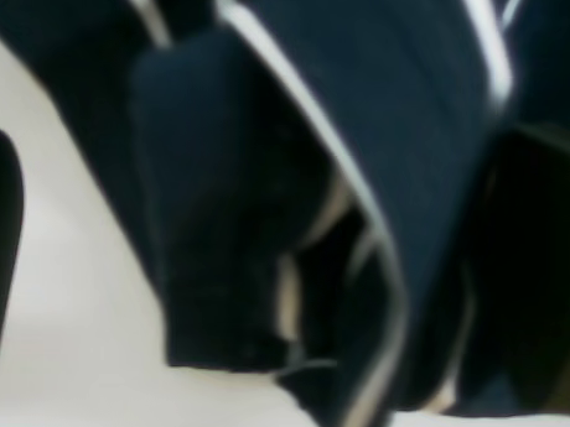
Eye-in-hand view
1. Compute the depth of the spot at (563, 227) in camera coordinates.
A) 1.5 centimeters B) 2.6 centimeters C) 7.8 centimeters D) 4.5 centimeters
C
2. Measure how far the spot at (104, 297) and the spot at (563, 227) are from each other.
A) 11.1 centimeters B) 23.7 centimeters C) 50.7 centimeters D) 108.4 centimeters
A
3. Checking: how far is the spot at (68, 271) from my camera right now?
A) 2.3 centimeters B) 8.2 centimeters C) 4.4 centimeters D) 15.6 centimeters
D
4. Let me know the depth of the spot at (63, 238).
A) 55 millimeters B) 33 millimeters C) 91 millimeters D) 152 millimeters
D
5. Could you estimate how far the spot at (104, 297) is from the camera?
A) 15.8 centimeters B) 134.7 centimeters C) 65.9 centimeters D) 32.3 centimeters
A
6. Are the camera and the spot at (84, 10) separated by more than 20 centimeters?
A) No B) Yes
A
